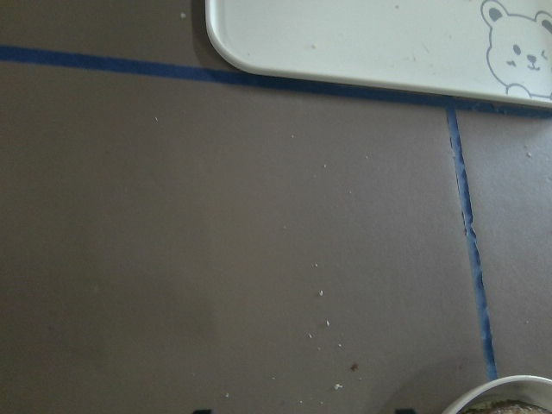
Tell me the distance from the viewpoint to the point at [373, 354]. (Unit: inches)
Approximately 10.3 in
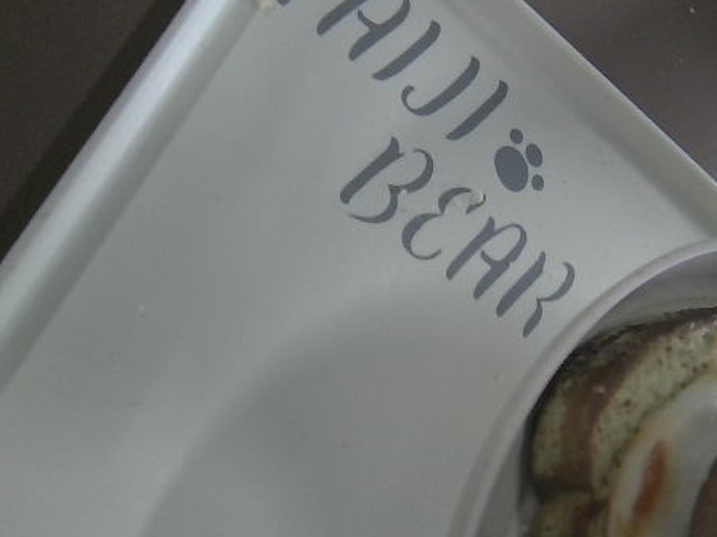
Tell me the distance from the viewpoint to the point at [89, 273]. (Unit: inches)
Approximately 7.1 in
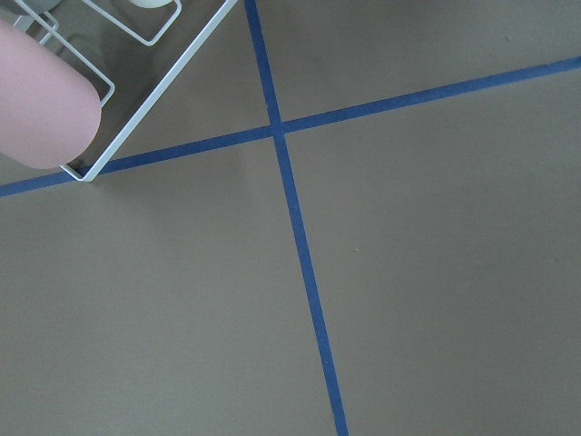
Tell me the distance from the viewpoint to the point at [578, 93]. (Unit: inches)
Approximately 13.9 in
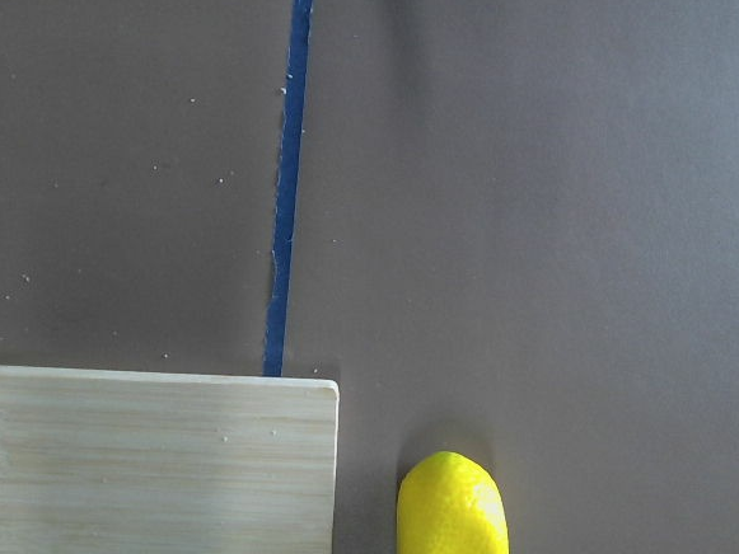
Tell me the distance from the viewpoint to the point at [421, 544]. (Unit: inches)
Approximately 10.9 in
